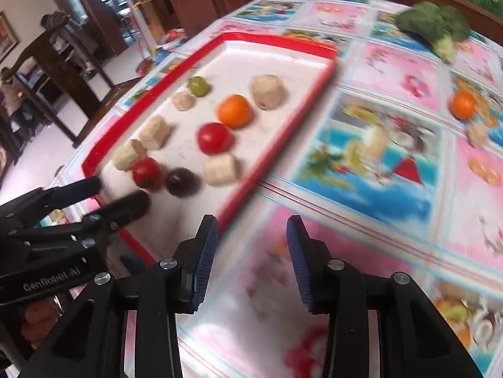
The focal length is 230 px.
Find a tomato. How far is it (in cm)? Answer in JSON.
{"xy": [215, 139], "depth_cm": 19.8}
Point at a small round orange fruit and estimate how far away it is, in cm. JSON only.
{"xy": [233, 113], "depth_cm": 21.0}
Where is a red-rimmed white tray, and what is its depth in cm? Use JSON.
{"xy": [231, 58], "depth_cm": 32.0}
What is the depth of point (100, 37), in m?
2.58
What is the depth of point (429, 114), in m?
0.18
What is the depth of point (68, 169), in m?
0.26
